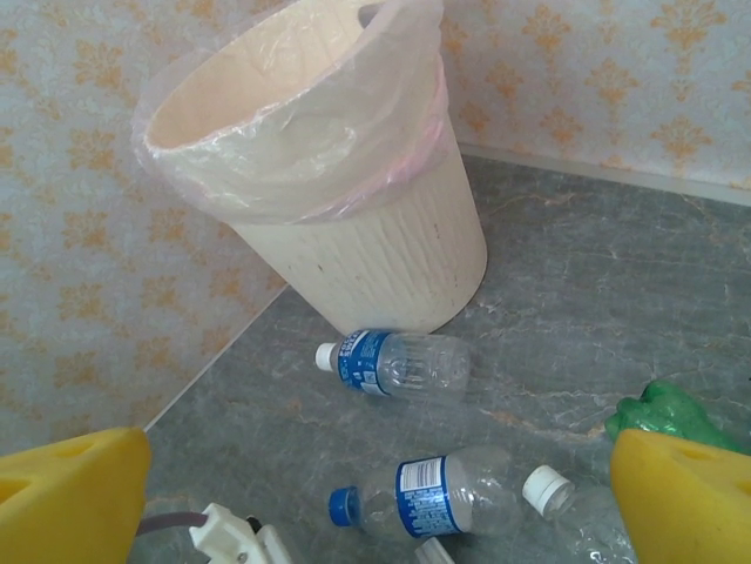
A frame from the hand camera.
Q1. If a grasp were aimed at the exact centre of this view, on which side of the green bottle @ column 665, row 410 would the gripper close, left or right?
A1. left

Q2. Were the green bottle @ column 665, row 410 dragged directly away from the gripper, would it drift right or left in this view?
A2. right

